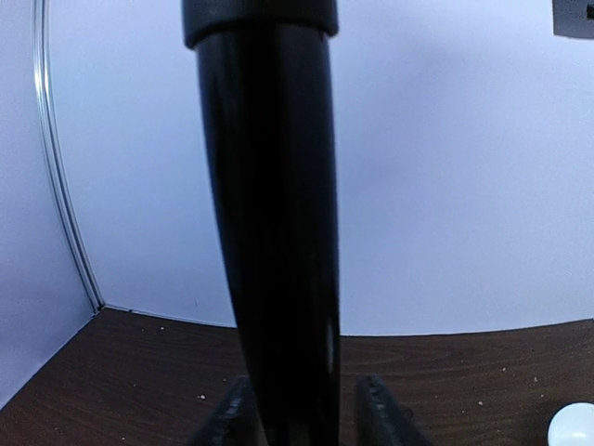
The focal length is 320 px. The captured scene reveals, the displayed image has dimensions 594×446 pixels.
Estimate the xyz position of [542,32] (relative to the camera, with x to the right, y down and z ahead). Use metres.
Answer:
(0.366, -0.286, 0.320)

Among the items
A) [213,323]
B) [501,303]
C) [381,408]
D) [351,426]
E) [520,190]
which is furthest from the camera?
[213,323]

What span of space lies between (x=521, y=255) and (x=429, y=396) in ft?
0.91

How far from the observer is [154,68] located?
45.6cm

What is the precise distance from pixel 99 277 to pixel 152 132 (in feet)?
1.29

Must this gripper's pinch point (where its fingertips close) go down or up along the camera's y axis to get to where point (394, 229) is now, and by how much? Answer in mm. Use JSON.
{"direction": "up", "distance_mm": 42}

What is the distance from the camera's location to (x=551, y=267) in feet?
1.43

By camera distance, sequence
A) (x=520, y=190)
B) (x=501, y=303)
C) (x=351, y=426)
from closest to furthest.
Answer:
(x=351, y=426) → (x=520, y=190) → (x=501, y=303)

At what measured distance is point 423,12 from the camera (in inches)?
14.03

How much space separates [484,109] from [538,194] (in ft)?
0.55

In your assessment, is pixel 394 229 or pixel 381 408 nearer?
pixel 381 408

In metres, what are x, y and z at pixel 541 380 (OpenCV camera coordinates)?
(0.380, 0.252, 0.353)

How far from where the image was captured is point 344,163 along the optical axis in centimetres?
45.5

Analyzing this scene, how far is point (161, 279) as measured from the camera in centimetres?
59.7

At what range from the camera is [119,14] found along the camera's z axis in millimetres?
428

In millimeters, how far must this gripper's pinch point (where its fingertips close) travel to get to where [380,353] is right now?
446

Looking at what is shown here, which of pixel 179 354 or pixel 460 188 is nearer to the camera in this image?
pixel 460 188

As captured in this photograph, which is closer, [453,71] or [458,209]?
[453,71]

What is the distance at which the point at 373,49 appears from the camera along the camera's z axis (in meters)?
0.39

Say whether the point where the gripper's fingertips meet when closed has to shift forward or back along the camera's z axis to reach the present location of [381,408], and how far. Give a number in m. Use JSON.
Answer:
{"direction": "back", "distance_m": 0.024}

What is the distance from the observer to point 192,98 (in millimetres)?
463

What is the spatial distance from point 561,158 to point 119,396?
2.658 ft

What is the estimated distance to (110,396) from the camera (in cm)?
39.5

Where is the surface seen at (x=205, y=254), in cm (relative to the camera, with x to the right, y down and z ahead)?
(-17.3, 6.0, 55.2)

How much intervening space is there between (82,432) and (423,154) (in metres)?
0.66

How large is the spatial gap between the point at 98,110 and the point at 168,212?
253mm

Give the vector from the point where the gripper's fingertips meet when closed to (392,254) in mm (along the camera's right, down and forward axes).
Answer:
(142, -2, 392)
